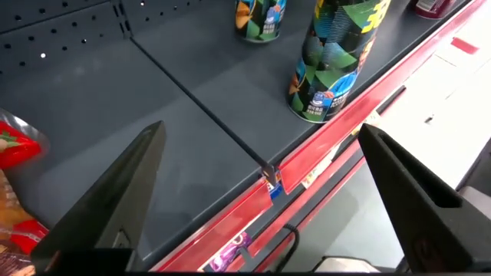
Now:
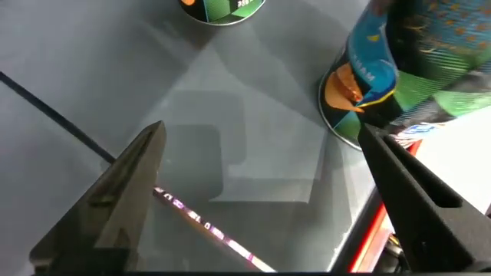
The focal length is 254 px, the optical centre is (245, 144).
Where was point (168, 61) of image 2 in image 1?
[224, 62]
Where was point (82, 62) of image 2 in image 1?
[183, 54]
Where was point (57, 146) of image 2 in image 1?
[162, 82]
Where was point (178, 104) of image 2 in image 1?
[224, 79]
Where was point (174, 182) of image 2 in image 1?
[214, 106]
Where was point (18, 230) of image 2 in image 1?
[136, 108]
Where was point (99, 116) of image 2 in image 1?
[185, 75]
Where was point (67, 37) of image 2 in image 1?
[178, 43]
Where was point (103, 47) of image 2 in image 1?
[195, 51]
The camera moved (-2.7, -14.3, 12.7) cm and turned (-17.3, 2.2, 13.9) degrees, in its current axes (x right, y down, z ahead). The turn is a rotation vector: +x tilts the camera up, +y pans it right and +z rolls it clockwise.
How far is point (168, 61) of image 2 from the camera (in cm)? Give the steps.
Match in image 1: (224, 62)
Lens distortion: small
Without the rotation = (224, 62) rotated by (17.3, -2.2, -13.9) degrees = (177, -24)
Parallax in y = -24 − 61 = -85 px
Pixels from centre = -24 − 144 = -168 px
Depth = (focal length × move down − pixels from centre × move ahead) / parallax = (254 × (-14.3) − (-168) × 12.7) / (-85) = (-3632.2 − (-2133.6)) / (-85) = -1498.6 / (-85) = 17.6 cm
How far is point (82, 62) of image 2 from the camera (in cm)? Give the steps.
Match in image 1: (183, 54)
Lens distortion: small
Without the rotation = (183, 54) rotated by (17.3, -2.2, -13.9) degrees = (128, -23)
Parallax in y = -23 − 62 = -85 px
Pixels from centre = -23 − 144 = -167 px
Depth = (focal length × move down − pixels from centre × move ahead) / parallax = (254 × (-14.3) − (-167) × 12.7) / (-85) = (-3632.2 − (-2120.9)) / (-85) = -1511.3 / (-85) = 17.8 cm
